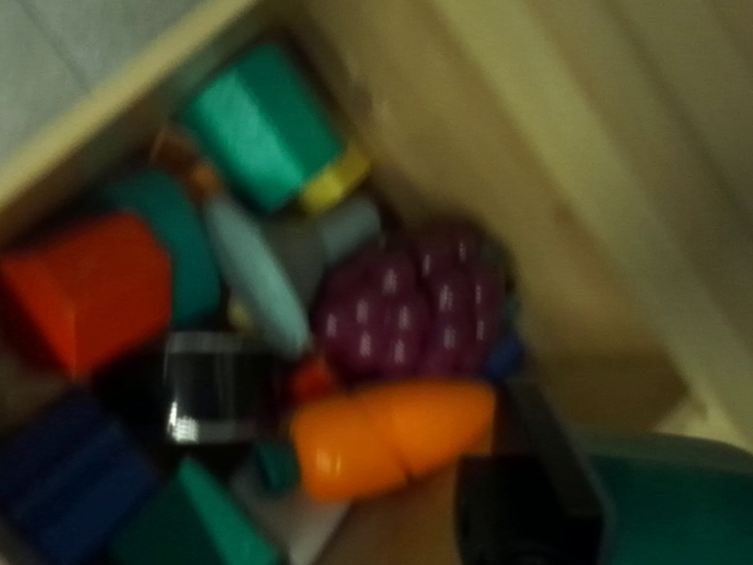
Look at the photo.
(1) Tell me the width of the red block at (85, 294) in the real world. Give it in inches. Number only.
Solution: 2.1
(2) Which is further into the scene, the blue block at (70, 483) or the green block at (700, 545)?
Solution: blue block
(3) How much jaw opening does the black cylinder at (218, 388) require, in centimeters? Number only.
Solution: 4.1
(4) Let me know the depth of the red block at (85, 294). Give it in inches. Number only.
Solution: 10.8
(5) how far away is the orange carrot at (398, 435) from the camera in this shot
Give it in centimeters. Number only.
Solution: 31.7
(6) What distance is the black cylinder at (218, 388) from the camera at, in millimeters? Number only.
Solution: 313
